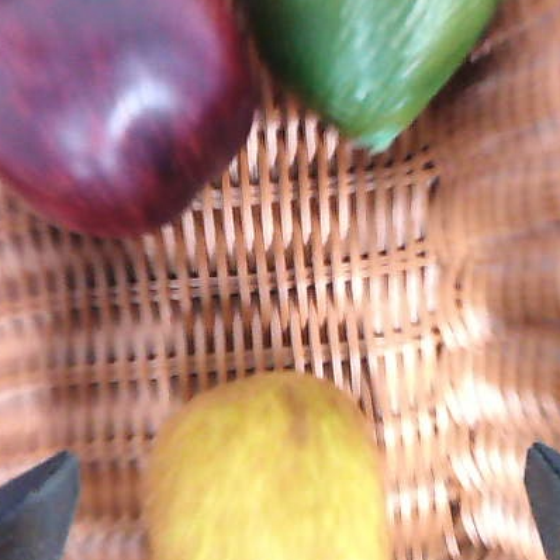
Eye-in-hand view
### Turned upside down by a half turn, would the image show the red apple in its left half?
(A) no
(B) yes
A

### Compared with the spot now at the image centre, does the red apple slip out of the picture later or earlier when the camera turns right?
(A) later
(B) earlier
B

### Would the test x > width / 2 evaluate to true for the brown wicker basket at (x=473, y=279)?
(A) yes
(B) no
A

